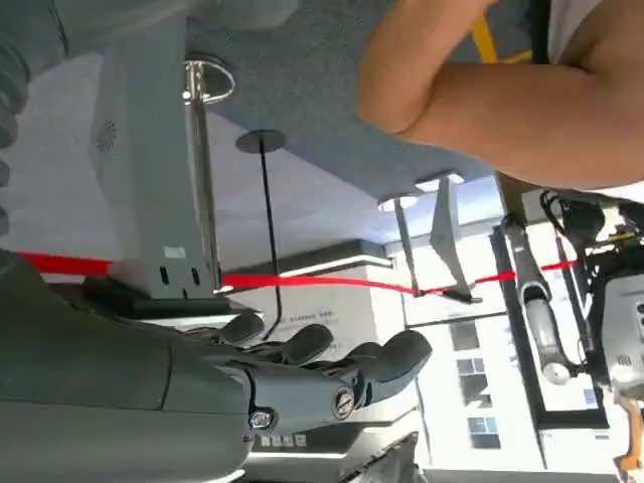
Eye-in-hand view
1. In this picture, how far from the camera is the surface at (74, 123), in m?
1.99 m
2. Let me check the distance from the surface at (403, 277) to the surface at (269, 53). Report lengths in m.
4.18 m
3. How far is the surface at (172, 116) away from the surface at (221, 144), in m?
1.18 m
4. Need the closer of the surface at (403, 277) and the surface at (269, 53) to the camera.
The surface at (269, 53)
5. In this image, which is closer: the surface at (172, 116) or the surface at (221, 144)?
The surface at (172, 116)
